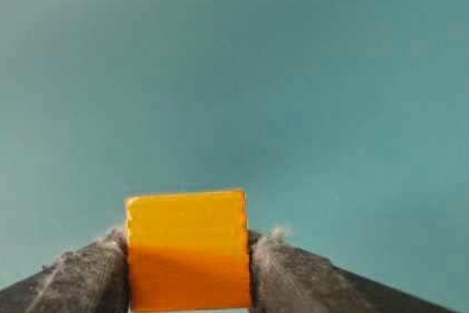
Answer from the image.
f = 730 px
Operator: Give me the depth of the orange block located at (187, 239). [mm]
Robot: 132 mm
Operator: How wide is the orange block located at (187, 239), for grasping purposes (mm)?
Robot: 22 mm
